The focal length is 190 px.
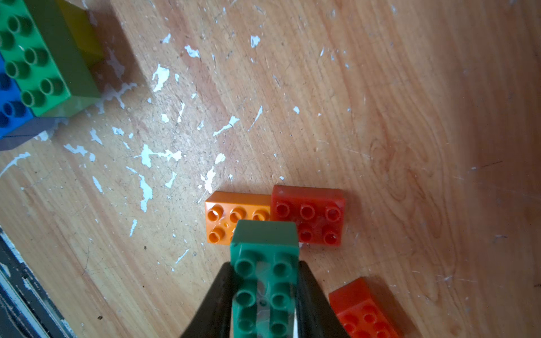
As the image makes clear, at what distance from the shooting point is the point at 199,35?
0.131 metres

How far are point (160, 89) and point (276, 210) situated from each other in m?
0.120

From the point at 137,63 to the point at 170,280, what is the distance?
6.99 inches

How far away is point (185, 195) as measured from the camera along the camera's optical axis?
15.9 cm

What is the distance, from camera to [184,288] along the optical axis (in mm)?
180

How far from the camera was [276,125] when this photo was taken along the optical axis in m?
0.137

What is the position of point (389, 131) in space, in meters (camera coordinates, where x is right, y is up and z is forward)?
(0.083, 0.021, 0.127)

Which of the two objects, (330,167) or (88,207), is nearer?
(330,167)

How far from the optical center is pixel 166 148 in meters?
0.152

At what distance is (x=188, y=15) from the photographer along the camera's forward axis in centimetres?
12.9

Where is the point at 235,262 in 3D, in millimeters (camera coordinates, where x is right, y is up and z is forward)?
(-13, -41, 85)

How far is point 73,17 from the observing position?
0.423 ft

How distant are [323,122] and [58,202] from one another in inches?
9.81

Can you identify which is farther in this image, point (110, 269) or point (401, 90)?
point (110, 269)

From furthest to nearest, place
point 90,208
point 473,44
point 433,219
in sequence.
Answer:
point 90,208
point 433,219
point 473,44

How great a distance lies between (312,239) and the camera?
126mm

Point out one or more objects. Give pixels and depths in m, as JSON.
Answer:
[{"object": "dark green brick", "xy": [265, 281], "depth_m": 0.084}, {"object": "dark red brick", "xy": [307, 213], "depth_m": 0.125}, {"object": "orange brick", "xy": [225, 216], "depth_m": 0.137}]

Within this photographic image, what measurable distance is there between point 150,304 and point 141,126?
165 mm
